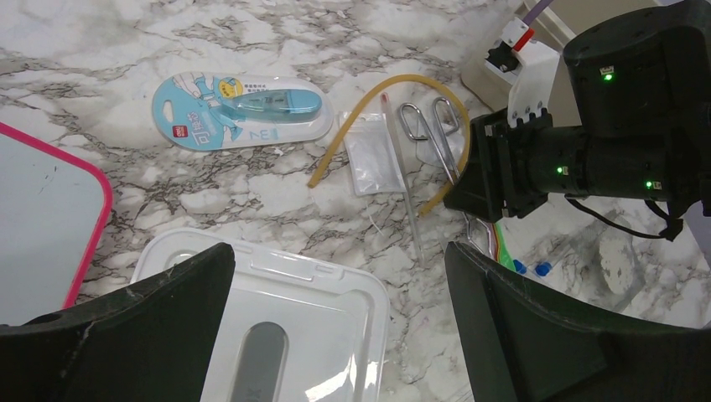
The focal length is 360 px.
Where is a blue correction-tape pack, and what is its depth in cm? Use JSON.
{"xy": [244, 110], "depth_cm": 33.5}
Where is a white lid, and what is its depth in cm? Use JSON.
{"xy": [277, 336], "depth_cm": 29.3}
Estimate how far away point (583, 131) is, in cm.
27.4
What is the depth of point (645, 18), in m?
0.214
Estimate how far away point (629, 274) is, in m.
0.490
